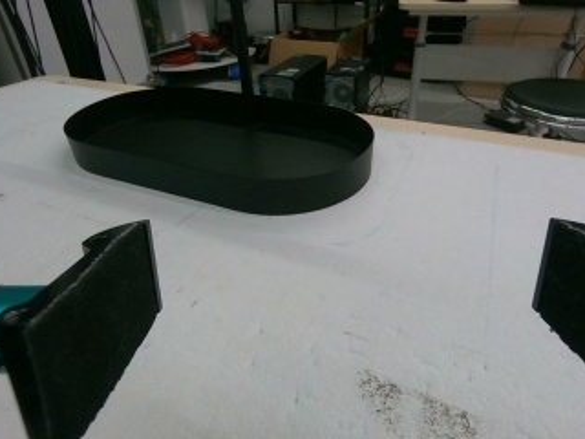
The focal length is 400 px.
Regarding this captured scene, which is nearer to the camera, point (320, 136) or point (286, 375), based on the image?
point (286, 375)

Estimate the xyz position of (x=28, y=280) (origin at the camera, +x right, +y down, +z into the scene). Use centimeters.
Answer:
(-15.9, 3.7, 24.2)

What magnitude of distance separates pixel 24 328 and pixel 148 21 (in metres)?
3.04

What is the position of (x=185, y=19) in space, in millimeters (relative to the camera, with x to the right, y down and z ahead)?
(-740, -1391, 2765)

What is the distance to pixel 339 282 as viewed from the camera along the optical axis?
228 mm

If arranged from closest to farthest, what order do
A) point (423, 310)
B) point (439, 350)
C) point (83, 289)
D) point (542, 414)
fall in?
point (83, 289) → point (542, 414) → point (439, 350) → point (423, 310)

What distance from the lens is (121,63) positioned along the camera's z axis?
92.18 inches

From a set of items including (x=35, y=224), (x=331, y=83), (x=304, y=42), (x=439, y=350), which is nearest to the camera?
(x=439, y=350)

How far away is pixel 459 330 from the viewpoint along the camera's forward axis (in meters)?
0.20

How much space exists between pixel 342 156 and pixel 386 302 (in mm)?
175

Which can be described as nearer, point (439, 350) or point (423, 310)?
point (439, 350)

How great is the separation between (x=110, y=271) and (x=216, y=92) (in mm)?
386

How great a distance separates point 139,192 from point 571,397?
30.3cm

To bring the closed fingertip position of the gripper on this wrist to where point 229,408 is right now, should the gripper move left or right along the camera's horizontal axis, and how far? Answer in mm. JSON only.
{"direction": "left", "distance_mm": 39}

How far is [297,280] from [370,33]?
2.82m

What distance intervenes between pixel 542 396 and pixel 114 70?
2.57 metres

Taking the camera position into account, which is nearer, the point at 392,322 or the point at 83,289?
the point at 83,289

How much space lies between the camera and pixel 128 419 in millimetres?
167

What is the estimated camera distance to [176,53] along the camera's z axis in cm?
265.3

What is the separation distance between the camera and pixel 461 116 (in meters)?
2.12

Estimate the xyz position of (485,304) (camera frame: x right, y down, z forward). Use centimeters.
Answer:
(10.3, 4.5, 20.9)

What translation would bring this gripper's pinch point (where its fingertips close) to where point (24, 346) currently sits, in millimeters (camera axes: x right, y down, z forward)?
(-47, 10, -59)

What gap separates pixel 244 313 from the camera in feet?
0.70

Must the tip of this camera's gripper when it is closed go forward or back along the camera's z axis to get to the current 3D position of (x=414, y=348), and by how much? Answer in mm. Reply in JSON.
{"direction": "forward", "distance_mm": 77}

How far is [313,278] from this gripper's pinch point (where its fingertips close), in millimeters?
123

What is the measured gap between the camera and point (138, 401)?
0.572ft

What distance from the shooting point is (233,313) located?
0.697 feet
